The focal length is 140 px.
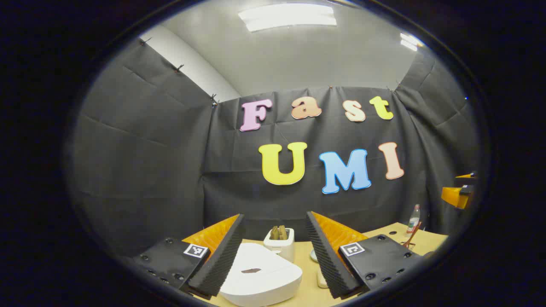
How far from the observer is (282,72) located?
89.64 inches

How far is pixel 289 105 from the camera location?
114.9cm

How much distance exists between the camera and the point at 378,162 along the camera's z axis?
74.5 centimetres

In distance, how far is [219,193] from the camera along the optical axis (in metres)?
1.020

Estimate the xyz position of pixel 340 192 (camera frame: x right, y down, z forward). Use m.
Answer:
(0.440, 0.281, 0.787)

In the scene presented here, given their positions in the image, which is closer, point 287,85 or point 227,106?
point 227,106

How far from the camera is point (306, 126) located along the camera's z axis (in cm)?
101.7

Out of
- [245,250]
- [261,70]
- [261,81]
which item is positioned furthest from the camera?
[261,81]

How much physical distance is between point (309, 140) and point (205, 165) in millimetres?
933

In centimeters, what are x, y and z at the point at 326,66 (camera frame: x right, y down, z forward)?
(100.7, -189.1, 191.3)

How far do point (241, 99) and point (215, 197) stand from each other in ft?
3.782

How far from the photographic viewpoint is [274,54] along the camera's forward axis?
1845 mm

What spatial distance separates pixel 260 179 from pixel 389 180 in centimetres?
94.5

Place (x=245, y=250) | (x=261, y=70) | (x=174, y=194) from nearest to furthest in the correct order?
(x=245, y=250)
(x=174, y=194)
(x=261, y=70)

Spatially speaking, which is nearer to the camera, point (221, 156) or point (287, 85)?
point (221, 156)

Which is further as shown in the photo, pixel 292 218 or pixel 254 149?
pixel 254 149

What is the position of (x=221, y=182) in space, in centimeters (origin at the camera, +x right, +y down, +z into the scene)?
(-43.1, 26.2, 104.9)

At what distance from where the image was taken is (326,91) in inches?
42.22

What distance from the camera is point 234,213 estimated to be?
939 mm

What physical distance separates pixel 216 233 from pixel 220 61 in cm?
301.1

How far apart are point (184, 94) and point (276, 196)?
125.6 centimetres

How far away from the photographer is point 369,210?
26.28 inches

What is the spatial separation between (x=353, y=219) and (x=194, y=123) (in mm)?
1560
